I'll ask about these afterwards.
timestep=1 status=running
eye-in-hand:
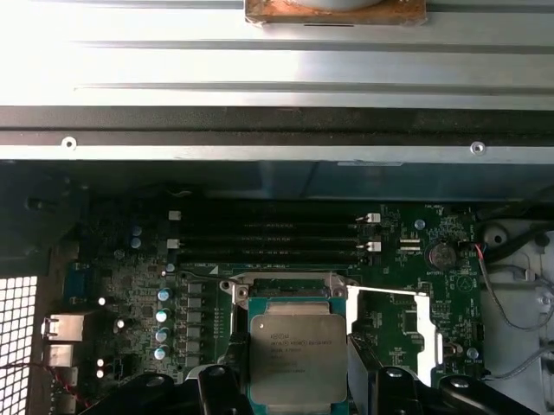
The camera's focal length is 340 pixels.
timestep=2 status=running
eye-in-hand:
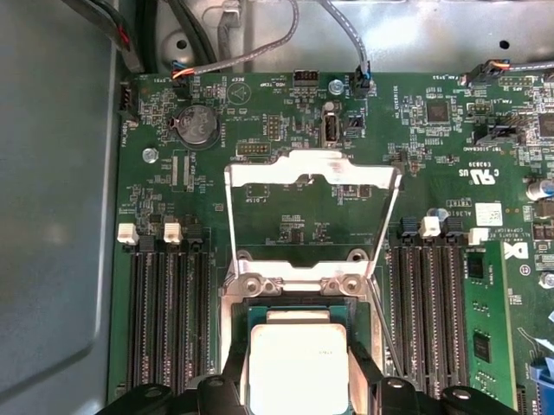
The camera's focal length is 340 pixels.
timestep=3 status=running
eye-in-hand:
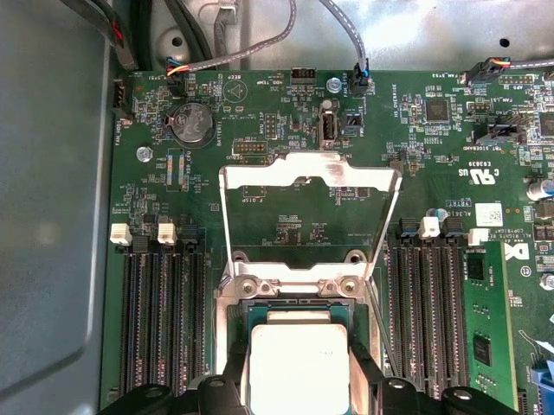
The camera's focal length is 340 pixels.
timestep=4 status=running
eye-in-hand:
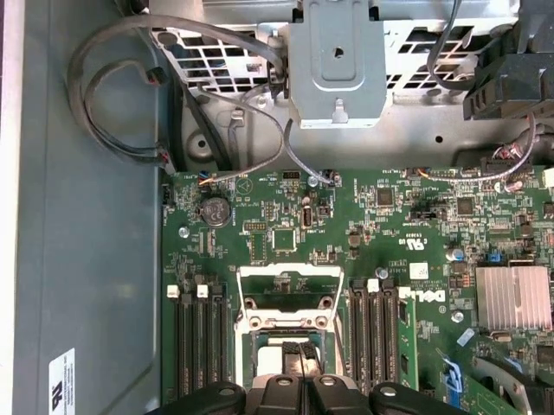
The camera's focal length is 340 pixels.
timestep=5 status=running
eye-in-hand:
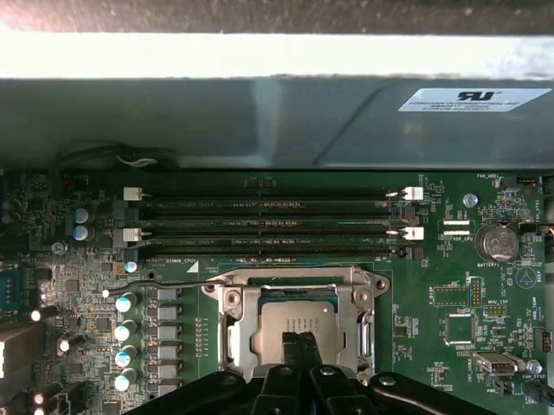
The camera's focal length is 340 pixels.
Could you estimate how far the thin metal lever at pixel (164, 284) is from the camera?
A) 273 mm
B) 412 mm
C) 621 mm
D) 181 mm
D

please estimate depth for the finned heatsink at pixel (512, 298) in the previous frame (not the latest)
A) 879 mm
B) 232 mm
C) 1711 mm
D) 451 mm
B

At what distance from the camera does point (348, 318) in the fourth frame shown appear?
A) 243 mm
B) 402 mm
A

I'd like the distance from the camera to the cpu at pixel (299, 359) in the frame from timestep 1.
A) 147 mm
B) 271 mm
A

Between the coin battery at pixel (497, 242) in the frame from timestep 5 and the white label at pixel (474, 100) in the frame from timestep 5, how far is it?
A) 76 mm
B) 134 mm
B

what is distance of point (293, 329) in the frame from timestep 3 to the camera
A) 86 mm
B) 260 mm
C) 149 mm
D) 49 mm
C

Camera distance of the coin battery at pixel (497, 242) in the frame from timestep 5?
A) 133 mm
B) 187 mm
B

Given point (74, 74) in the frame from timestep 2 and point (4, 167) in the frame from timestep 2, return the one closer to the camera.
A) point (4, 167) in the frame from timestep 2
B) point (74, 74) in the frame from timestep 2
A

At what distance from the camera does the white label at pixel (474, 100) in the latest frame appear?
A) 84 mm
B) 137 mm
A

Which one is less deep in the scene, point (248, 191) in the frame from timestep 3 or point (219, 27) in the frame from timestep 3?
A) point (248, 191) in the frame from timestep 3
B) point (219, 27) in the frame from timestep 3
A

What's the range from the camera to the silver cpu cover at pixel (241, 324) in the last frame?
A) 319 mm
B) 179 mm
B

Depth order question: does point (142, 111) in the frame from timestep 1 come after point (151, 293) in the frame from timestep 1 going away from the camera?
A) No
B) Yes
A

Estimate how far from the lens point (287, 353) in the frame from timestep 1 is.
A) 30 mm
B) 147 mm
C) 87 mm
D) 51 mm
B

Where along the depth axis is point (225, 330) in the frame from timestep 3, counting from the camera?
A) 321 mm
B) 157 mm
B

